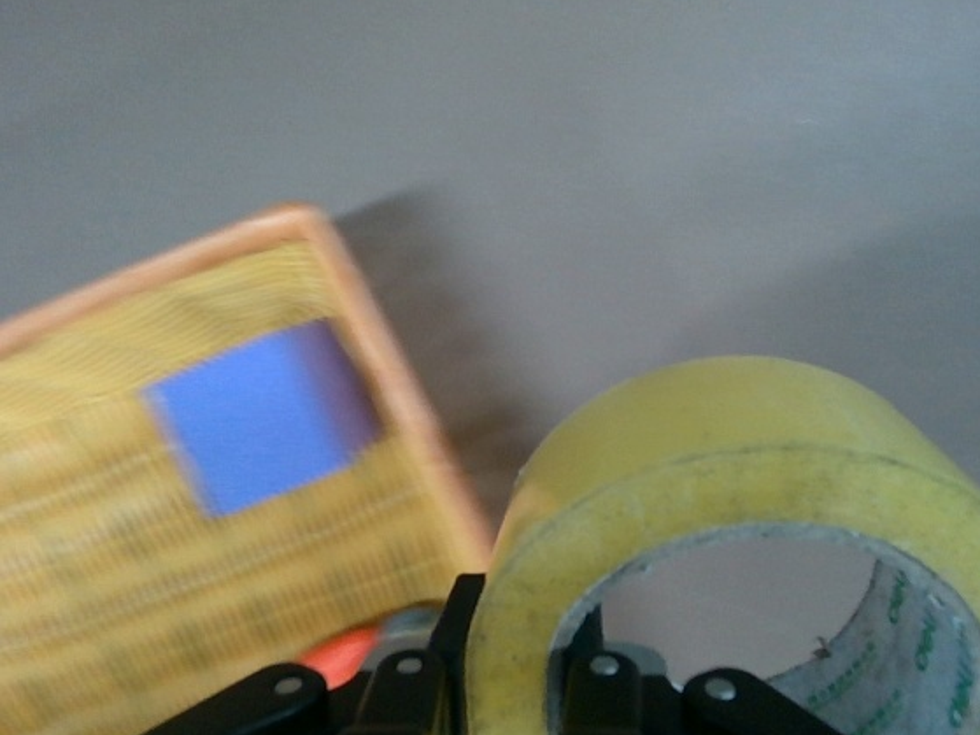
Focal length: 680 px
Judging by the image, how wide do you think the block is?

3.0 inches.

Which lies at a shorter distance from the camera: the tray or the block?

The block.

